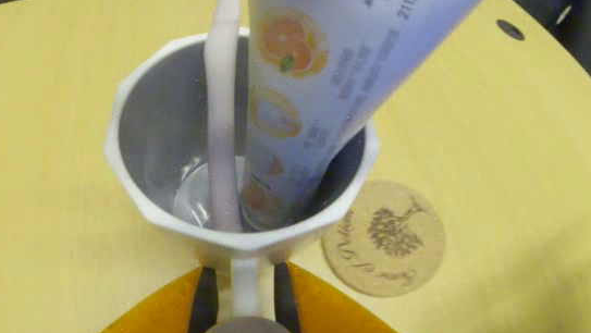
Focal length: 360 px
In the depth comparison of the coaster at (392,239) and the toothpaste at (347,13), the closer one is the toothpaste.
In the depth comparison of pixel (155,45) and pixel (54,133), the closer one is pixel (54,133).
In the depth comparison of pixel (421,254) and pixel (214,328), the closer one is pixel (214,328).
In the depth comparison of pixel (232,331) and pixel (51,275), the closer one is pixel (232,331).
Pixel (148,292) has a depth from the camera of 16.8 cm.
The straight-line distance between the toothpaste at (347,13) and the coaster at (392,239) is 19.0 cm.
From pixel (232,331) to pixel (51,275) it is 14.6 cm.
